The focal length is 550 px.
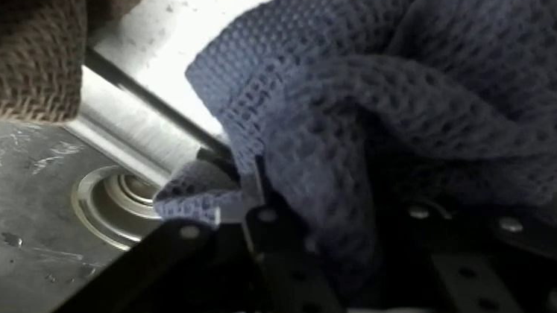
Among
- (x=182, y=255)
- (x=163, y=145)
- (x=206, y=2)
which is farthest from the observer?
(x=163, y=145)

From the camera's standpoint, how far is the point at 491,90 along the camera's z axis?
0.145m

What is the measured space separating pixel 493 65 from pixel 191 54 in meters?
0.110

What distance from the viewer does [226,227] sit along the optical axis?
0.133 metres

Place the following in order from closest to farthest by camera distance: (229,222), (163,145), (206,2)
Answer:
(229,222), (206,2), (163,145)

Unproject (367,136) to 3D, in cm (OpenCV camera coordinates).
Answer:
(2.2, -0.5, 14.0)

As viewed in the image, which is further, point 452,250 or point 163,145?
point 163,145

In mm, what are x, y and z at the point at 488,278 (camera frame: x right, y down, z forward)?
(37, 21, 103)

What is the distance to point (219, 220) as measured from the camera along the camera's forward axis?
0.457 ft

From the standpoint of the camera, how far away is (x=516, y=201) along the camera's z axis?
15.6 centimetres

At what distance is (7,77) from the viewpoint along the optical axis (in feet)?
0.497

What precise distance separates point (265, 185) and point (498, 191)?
0.062 metres

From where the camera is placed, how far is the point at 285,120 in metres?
0.130

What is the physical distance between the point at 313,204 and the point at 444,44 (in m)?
0.059

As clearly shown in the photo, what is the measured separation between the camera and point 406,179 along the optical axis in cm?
15.0

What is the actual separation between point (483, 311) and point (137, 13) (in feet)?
0.515

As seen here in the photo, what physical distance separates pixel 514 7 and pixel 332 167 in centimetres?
6.1

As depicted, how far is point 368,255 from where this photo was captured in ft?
0.414

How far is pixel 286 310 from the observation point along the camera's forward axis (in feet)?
0.298

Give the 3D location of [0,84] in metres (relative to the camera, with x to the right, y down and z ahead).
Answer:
(-0.081, -0.021, 0.150)

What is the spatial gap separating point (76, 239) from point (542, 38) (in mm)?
452

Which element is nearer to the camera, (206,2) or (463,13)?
(463,13)

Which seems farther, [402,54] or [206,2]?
[206,2]
